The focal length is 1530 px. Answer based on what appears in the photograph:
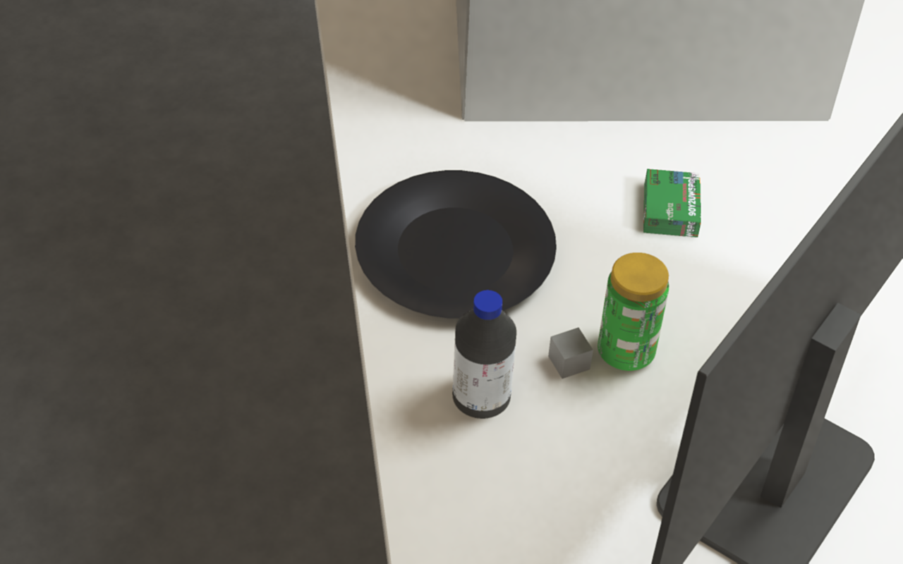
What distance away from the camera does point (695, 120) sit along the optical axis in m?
2.04

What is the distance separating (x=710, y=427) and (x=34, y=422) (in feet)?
5.17

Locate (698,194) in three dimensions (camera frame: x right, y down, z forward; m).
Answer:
(0.308, -0.109, 1.916)

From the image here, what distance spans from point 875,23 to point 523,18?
0.59 m

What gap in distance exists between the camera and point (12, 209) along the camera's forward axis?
285.2 cm

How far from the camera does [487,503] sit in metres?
1.64

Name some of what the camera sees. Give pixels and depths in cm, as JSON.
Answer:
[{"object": "plate", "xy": [454, 242], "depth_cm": 188.6}, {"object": "jar", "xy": [633, 311], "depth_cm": 168.0}]

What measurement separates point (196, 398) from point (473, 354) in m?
1.05

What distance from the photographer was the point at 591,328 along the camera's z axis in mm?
1807

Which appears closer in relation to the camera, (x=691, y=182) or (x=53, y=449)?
(x=691, y=182)

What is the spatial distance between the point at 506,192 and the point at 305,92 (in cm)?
124.4

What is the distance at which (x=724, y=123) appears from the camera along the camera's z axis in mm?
2046

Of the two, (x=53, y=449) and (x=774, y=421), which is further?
(x=53, y=449)

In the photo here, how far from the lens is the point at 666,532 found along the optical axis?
1.31 m

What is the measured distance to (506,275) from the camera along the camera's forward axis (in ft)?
6.07

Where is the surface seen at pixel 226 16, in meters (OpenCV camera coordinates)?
(-0.474, -0.560, 3.235)

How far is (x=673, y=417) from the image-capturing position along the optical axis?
1.73 m

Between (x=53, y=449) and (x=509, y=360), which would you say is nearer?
(x=509, y=360)
